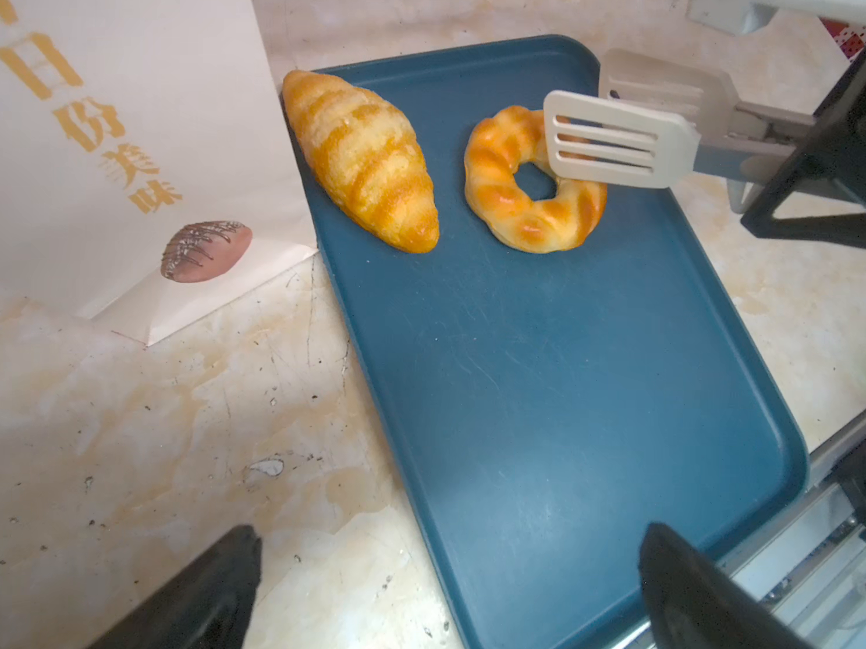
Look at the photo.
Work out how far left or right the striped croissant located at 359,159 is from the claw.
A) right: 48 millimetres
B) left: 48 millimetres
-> B) left: 48 millimetres
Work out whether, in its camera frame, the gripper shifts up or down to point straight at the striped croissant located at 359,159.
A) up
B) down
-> A) up
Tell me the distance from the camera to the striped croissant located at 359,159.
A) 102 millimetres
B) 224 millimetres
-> B) 224 millimetres
